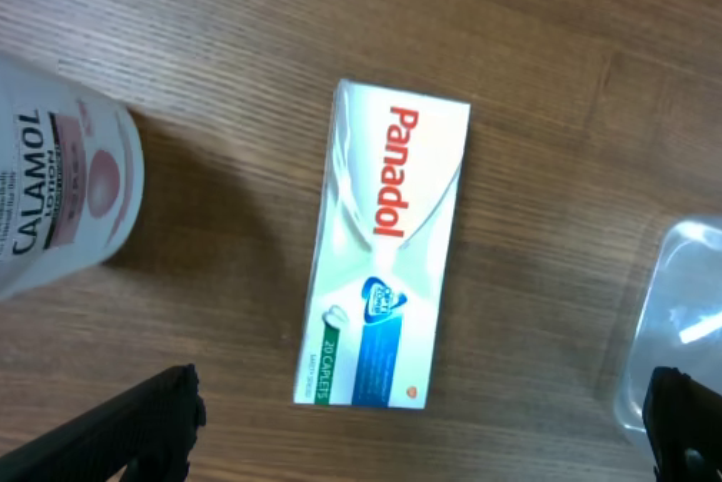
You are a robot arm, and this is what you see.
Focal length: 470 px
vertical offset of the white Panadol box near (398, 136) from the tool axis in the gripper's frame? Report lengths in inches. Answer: 1.1 inches up.
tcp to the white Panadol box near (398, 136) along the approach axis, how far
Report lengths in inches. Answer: 3.8 inches.
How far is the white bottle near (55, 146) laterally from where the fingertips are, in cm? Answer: 9.4 centimeters to the left.
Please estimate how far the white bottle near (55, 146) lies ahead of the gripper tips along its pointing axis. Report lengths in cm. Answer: 4.3 centimeters.
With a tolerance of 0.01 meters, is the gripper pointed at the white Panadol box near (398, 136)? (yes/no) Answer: No.
